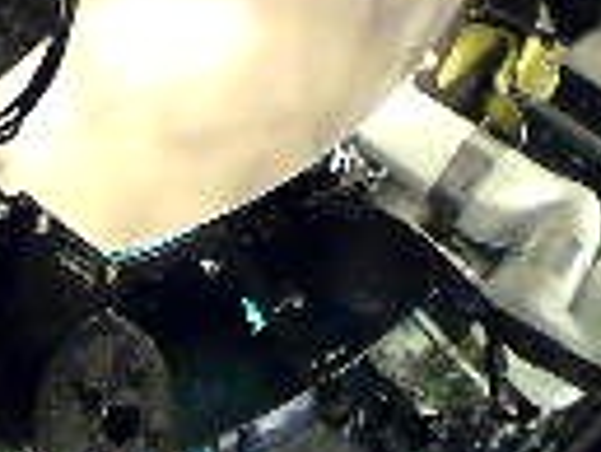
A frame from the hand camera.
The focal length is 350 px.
viewer distance to pixel (132, 34)	11.1 cm.
distance camera to pixel (440, 30)	31.2 cm.
pixel (193, 114) observed depth	16.7 cm.
pixel (407, 67) observed depth	30.6 cm.
pixel (109, 188) camera range	17.3 cm.
depth to pixel (398, 123)	39.5 cm.
